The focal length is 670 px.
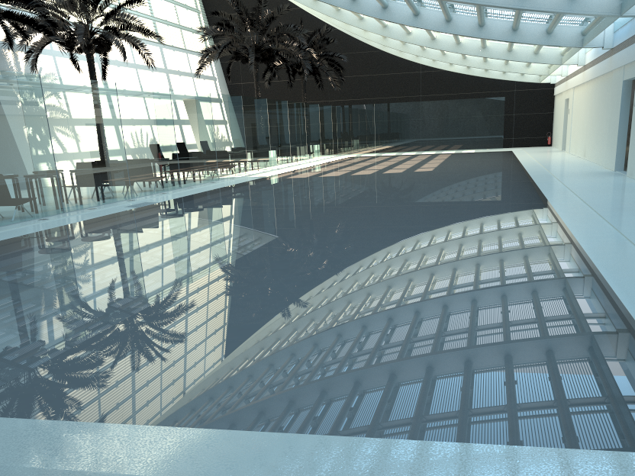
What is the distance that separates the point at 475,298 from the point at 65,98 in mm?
11540

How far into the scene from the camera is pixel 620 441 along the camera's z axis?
295cm

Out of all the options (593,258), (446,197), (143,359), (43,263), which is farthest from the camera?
(446,197)

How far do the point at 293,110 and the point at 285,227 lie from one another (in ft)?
68.8

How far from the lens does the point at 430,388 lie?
3723 millimetres

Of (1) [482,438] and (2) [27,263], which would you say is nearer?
(1) [482,438]

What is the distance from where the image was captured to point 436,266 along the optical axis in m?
7.18

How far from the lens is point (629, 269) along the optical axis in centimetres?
649

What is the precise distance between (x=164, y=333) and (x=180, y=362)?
0.77 m

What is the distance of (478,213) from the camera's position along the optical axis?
37.5 ft

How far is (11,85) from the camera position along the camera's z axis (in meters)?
13.1

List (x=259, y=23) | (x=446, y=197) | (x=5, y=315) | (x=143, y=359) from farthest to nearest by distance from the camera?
1. (x=259, y=23)
2. (x=446, y=197)
3. (x=5, y=315)
4. (x=143, y=359)

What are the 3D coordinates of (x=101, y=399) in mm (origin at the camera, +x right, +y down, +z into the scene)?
(-1267, 937, 3834)

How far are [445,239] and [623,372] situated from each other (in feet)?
17.0

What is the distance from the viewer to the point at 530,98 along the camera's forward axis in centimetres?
3821

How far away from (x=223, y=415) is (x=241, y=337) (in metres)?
1.45

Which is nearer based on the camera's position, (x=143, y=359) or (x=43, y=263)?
(x=143, y=359)

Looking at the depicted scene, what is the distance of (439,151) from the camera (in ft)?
126

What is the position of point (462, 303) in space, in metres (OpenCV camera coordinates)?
(1.22, 0.55, 5.57)

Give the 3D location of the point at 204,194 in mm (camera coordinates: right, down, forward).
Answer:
(-2929, -1099, 17980)

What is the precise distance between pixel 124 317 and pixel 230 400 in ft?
7.60

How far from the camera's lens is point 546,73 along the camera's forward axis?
31.7 meters
